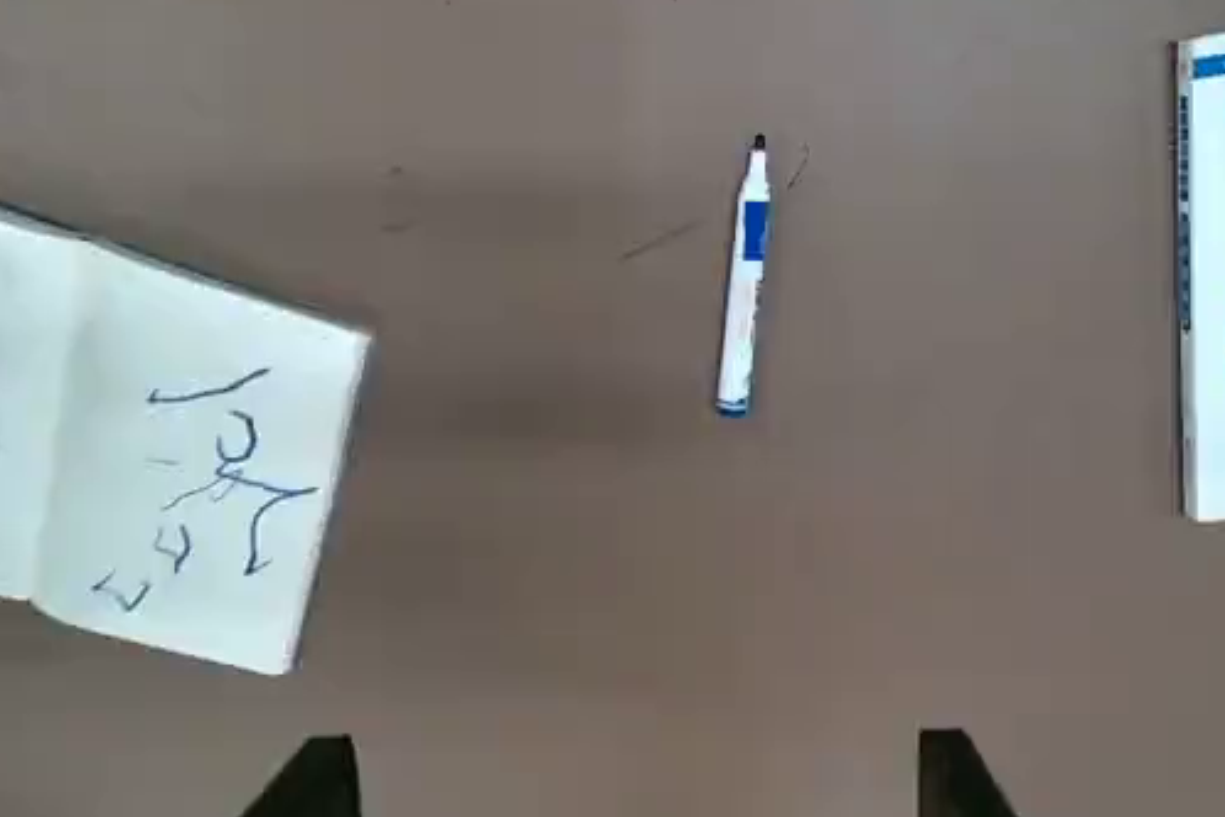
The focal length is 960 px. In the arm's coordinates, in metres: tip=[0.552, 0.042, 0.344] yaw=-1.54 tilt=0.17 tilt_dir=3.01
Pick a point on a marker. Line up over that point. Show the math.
Marker: at (741, 289)
Going straight down, the gripper lands at: (703, 321)
Error right in the image ≈ 0.019 m
Error up in the image ≈ 0.018 m
Image right, in the arm's axes = (cos(yaw), sin(yaw)) = (cos(-1.54), sin(-1.54)) = (0.031, -1.000)
Image up, in the arm's axes = (-sin(yaw), cos(yaw)) = (1.000, 0.031)
Move = error right * image right + error up * image up = 0.019 * (0.031, -1.000) + 0.018 * (1.000, 0.031) = (0.019, -0.018) m
Goal = tip + move = (0.552, 0.042) + (0.019, -0.018) = (0.571, 0.024) m
Distance to move = sqrt(0.019^2 + (-0.018)^2) = 0.026 m
Lined up already (within 0.02 m)? 0.026 >= 0.02, so no
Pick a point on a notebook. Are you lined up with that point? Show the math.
Notebook: at (131, 461)
Going straight down, the gripper lands at: (703, 321)
Error right in the image ≈ -0.301 m
Error up in the image ≈ -0.072 m
Image right, in the arm's axes = (cos(yaw), sin(yaw)) = (cos(-1.54), sin(-1.54)) = (0.031, -1.000)
Image up, in the arm's axes = (-sin(yaw), cos(yaw)) = (1.000, 0.031)
Move = error right * image right + error up * image up = -0.301 * (0.031, -1.000) + (-0.072) * (1.000, 0.031) = (-0.081, 0.299) m
Goal = tip + move = (0.552, 0.042) + (-0.081, 0.299) = (0.471, 0.341) m
Distance to move = sqrt((-0.081)^2 + 0.299^2) = 0.310 m
Lined up (within 0.02 m)? 0.310 >= 0.02, so no
